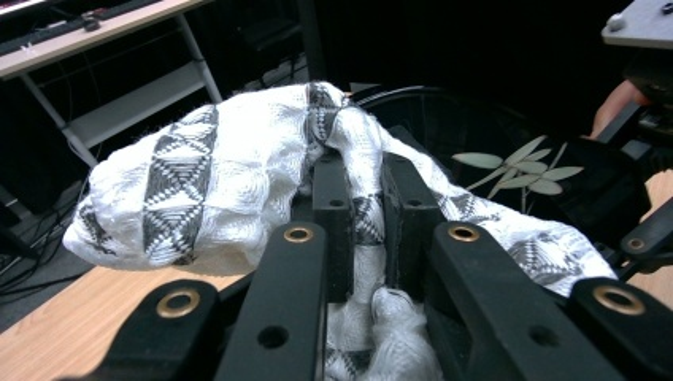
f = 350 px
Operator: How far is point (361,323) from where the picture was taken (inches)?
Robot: 3.5 in
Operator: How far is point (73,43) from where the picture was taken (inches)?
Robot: 49.3 in
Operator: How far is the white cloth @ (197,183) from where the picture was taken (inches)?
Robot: 3.7 in
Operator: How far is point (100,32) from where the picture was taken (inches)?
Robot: 50.8 in
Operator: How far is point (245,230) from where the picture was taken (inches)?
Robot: 3.7 in
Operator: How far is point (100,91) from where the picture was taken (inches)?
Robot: 66.9 in
